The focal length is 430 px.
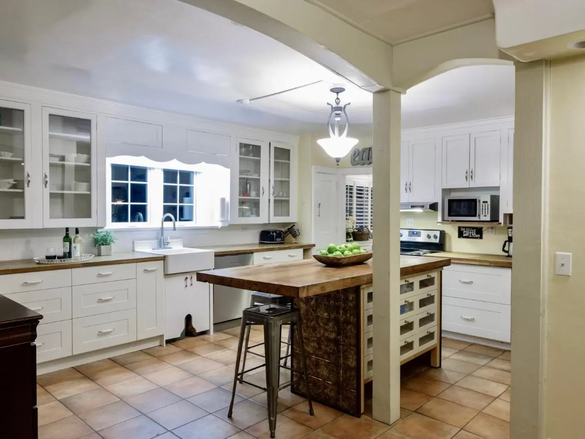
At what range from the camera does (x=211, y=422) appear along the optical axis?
8.97 feet

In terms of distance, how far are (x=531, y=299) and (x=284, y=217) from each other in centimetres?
397

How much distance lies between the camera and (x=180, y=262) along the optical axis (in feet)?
14.1

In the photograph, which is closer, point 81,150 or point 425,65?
point 425,65

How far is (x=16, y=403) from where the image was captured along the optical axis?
172cm

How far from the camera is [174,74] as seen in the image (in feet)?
10.7

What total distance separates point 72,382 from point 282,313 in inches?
75.8

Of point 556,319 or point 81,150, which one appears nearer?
point 556,319

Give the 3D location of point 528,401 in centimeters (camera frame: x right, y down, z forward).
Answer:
(120, 93, 224)

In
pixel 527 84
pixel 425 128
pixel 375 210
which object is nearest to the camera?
pixel 527 84

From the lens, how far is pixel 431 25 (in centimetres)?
241

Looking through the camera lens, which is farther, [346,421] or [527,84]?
[346,421]

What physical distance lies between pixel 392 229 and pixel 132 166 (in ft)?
10.3

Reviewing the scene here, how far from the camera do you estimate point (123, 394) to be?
315 cm

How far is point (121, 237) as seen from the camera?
4.48m

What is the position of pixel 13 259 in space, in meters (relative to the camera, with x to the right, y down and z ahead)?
(-2.49, 0.36, 3.76)

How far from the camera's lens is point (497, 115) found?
461cm

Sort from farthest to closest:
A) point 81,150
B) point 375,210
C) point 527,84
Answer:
point 81,150, point 375,210, point 527,84

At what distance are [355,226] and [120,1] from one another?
5.17 meters

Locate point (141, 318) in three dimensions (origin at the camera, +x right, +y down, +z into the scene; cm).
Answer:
(-144, 94, 406)

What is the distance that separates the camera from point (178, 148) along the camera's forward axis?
4.70 metres

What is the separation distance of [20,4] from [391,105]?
2.12m

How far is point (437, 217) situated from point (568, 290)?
3.15m
